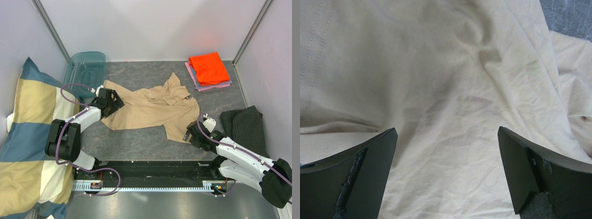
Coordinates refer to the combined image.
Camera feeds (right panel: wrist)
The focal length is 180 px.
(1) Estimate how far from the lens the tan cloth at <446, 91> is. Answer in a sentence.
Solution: The depth at the tan cloth at <446, 91> is 0.181 m.
